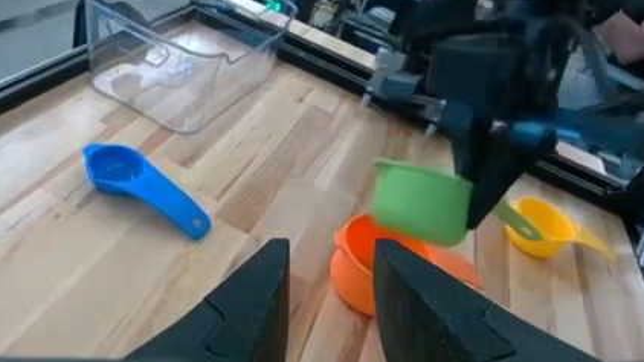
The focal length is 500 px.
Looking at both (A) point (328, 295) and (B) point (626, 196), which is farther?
(B) point (626, 196)

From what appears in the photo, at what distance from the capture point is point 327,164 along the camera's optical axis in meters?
0.602

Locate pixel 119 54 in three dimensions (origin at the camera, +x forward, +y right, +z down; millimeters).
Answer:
(524, -221, -138)

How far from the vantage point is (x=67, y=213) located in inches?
16.11

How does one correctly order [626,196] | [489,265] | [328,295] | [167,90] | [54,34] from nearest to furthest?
1. [328,295]
2. [167,90]
3. [489,265]
4. [626,196]
5. [54,34]

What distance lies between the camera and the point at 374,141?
679 mm

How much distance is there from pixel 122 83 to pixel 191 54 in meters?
0.111

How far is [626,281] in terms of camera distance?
0.629 meters

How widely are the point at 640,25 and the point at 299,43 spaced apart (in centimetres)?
137.8

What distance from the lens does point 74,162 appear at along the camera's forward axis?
45.5cm

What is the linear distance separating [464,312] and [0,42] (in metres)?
2.421

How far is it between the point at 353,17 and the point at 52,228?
2.670 metres

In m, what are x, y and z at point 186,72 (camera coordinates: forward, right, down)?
(0.504, -0.140, -0.112)

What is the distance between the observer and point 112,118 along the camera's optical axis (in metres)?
0.523

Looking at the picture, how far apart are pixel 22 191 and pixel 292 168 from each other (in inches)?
10.85

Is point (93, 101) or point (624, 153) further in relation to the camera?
point (93, 101)

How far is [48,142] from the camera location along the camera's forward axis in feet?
1.520

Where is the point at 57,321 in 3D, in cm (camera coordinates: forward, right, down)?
(33.6, -18.6, 9.9)

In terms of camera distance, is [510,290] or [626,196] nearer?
[510,290]

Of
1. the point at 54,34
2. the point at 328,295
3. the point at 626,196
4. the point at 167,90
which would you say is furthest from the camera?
the point at 54,34

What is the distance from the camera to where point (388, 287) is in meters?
0.095

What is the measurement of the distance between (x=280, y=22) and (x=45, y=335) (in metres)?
0.660

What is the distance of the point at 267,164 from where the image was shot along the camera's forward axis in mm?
560
